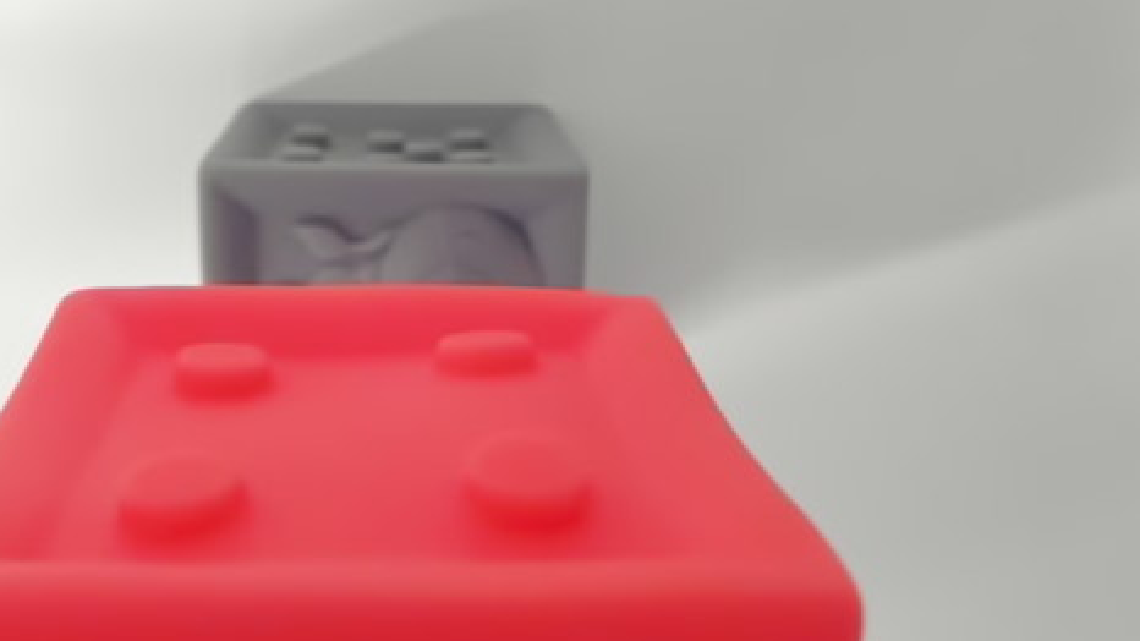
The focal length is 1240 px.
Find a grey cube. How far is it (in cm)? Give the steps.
Pixel: (326, 192)
Edge pixels: (201, 191), (585, 194)
Apparent size = √((585 − 201)² + (194 − 191)²) = 384 px
True size ≈ 5.2 cm
Depth = focal length × true size / apparent size = 1240 × 5.2 / 384 = 16.8 cm
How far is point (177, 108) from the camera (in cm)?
21.8
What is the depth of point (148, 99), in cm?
21.7
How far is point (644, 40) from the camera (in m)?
0.21
